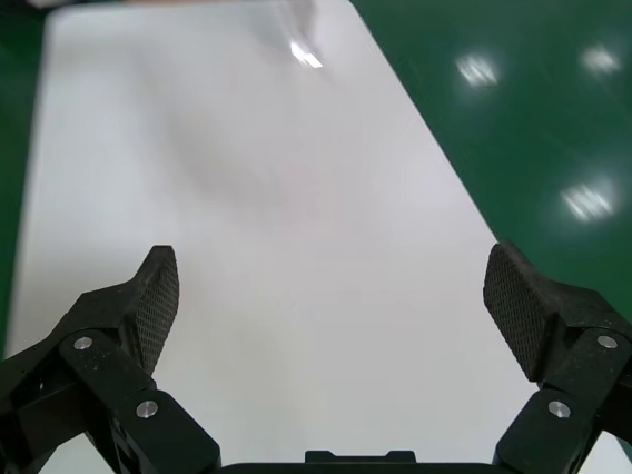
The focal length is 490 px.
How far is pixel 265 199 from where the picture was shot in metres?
0.633

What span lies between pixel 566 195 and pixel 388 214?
1102mm

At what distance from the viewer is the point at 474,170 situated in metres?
1.557

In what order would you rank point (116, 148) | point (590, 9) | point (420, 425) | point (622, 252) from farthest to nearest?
point (590, 9)
point (622, 252)
point (116, 148)
point (420, 425)

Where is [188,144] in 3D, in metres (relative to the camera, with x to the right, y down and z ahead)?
(-0.183, -0.133, 0.690)

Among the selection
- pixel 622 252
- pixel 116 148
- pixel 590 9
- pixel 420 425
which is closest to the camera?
pixel 420 425

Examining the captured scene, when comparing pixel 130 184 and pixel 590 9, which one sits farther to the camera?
pixel 590 9

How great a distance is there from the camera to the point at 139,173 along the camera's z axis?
0.652m

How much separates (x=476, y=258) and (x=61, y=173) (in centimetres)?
55.6

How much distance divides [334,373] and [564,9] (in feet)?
7.277

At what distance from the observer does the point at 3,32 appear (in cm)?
200.0

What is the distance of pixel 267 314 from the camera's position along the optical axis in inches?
21.13

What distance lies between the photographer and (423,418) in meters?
0.484

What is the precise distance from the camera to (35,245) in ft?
1.894

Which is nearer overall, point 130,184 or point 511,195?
point 130,184

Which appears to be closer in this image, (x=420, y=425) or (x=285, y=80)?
(x=420, y=425)

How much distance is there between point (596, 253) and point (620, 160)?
0.400 m

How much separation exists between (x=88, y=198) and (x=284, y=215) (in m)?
0.256

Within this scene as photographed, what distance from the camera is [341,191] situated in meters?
0.650

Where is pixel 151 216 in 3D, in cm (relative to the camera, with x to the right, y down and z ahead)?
(-20.9, -2.6, 61.0)

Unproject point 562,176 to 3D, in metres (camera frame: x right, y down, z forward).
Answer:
(0.775, -0.191, 1.542)

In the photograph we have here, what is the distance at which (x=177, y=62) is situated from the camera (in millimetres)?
808

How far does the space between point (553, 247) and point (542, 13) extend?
1.234 meters
